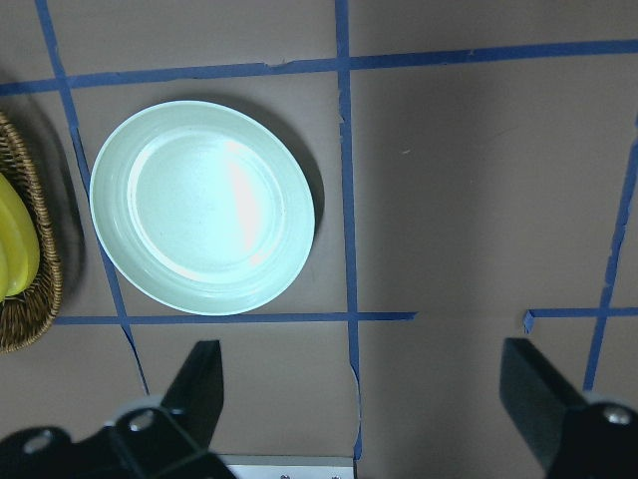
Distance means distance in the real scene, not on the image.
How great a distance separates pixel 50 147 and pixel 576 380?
0.554 meters

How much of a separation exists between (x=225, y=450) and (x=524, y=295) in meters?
0.377

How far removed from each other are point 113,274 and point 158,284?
5.8 centimetres

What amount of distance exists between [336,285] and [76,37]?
1.010 feet

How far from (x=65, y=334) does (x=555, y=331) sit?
0.504 m

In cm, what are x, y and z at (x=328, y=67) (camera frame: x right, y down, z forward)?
(0.2, -13.7, 37.4)

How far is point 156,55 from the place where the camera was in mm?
379

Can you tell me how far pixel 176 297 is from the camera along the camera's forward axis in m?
0.443

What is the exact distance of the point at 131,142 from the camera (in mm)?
392

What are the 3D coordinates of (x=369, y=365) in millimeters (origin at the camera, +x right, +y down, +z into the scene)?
(45, 132, 484)

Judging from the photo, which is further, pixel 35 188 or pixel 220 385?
pixel 35 188

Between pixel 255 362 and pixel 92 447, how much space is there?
0.405m

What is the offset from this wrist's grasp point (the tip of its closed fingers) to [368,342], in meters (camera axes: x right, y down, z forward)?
(0.031, 0.067, 0.314)

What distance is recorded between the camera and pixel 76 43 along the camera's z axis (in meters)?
0.381

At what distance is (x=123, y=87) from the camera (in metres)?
0.391

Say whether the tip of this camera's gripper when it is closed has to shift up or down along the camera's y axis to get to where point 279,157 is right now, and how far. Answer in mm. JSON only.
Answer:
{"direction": "up", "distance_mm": 106}

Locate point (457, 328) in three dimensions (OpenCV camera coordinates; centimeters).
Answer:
(12.9, 8.9, 45.9)

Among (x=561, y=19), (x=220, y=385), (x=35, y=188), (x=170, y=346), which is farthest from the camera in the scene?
(x=170, y=346)

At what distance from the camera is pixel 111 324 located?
488 mm

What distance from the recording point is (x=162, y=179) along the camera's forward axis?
41.2 cm

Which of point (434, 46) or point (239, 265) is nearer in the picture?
point (434, 46)

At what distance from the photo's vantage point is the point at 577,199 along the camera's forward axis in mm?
401

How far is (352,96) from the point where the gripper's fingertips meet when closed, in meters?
0.270

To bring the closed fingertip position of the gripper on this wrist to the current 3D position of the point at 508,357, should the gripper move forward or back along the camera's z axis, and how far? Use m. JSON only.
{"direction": "back", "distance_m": 0.020}

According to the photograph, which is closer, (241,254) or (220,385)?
(220,385)

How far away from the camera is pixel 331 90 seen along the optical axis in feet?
1.247

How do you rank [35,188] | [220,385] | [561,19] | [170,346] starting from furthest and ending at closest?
1. [170,346]
2. [35,188]
3. [561,19]
4. [220,385]
